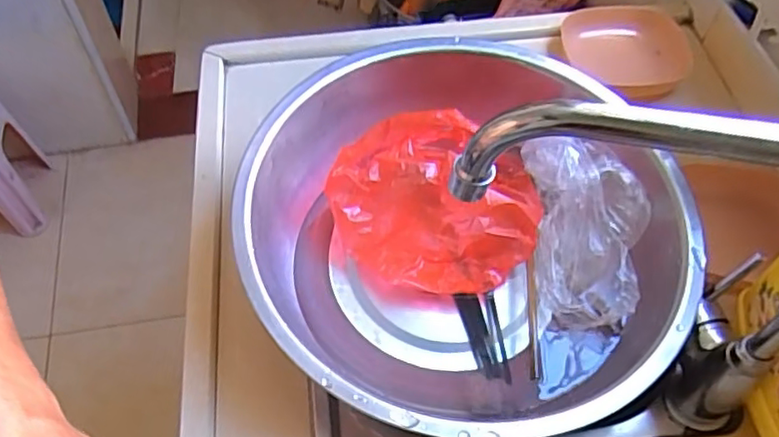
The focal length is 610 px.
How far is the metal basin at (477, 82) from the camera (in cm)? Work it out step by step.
Opposite edges: (233, 239), (704, 239)
Physical size ≈ 41.3 cm
Size in the image = 704 - 233 = 471 px
Distance = focal length × physical size / size in the image = 610 × 41.3 / 471 = 53.5 cm
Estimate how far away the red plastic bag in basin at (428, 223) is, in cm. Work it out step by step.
Opposite edges: (326, 199), (541, 200)
Physical size ≈ 19.7 cm
Size in the image = √((541 - 326)² + (200 - 199)²) = 215 px
Distance = focal length × physical size / size in the image = 610 × 19.7 / 215 = 55.9 cm
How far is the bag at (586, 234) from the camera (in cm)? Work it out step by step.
Opposite edges: (582, 140), (604, 332)
Physical size ≈ 17.0 cm
Size in the image = √((604 - 582)² + (332 - 140)²) = 193 px
Distance = focal length × physical size / size in the image = 610 × 17.0 / 193 = 53.7 cm
